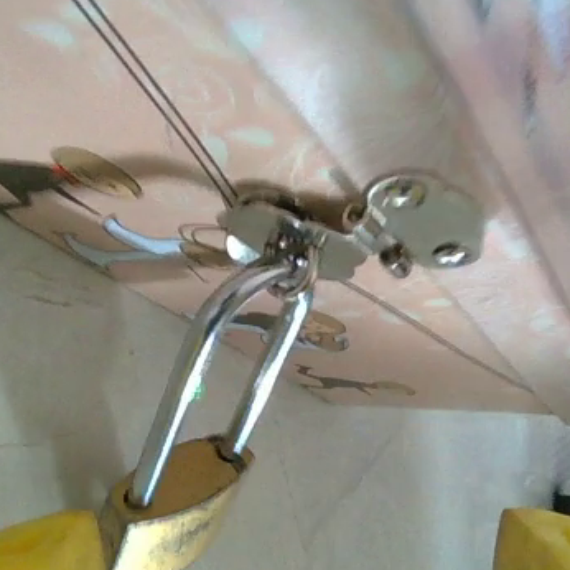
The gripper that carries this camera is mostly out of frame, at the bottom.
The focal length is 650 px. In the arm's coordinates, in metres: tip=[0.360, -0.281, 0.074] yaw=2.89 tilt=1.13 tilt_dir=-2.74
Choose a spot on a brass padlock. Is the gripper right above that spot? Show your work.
Brass padlock: pixel (167, 503)
Going straight down, the gripper lands at: (151, 524)
Error right in the picture: about 0.003 m
Error up in the picture: about 0.003 m
Picture right, in the arm's axes = (cos(yaw), sin(yaw)) = (cos(2.89), sin(2.89)) = (-0.969, 0.249)
Picture up, in the arm's axes = (-sin(yaw), cos(yaw)) = (-0.249, -0.969)
Move = error right * picture right + error up * picture up = 0.003 * (-0.969, 0.249) + 0.003 * (-0.249, -0.969) = (-0.004, -0.002) m
Target = tip + move = (0.360, -0.281) + (-0.004, -0.002) = (0.356, -0.283) m
Length of the move = sqrt((-0.004)^2 + (-0.002)^2) = 0.004 m
Lined up (within 0.02 m)? 0.004 < 0.02, so yes
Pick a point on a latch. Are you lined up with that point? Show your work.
Latch: pixel (407, 221)
Going straight down, the gripper lands at: (151, 524)
Error right in the picture: about -0.004 m
Error up in the picture: about 0.044 m
Picture right, in the arm's axes = (cos(yaw), sin(yaw)) = (cos(2.89), sin(2.89)) = (-0.969, 0.249)
Picture up, in the arm's axes = (-sin(yaw), cos(yaw)) = (-0.249, -0.969)
Move = error right * picture right + error up * picture up = -0.004 * (-0.969, 0.249) + 0.044 * (-0.249, -0.969) = (-0.007, -0.044) m
Target = tip + move = (0.360, -0.281) + (-0.007, -0.044) = (0.353, -0.325) m
Length of the move = sqrt((-0.007)^2 + (-0.044)^2) = 0.045 m
Lined up (within 0.02 m)? 0.045 >= 0.02, so no
